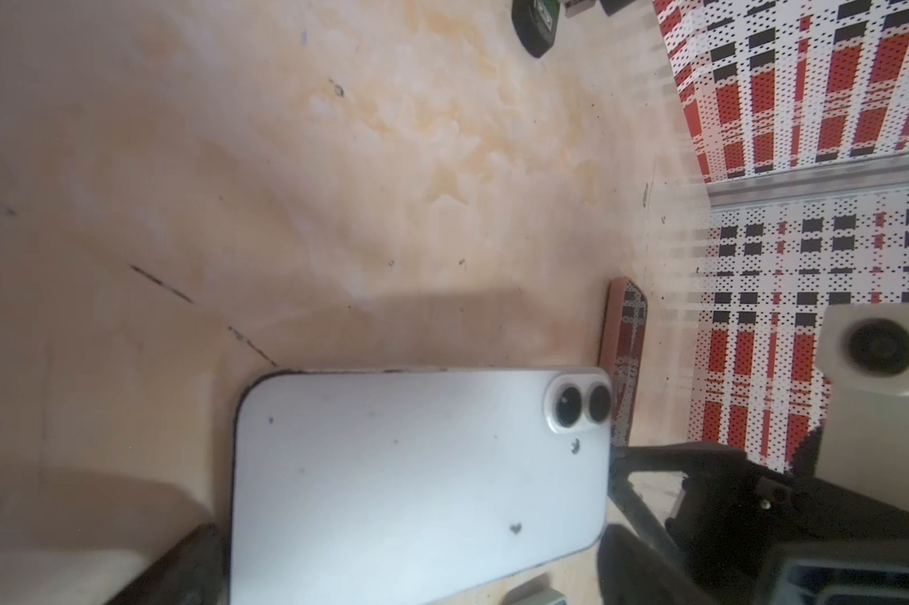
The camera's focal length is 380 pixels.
How far ahead of the fingertips, along the approach axis, is the phone near 416,484?

2.4cm

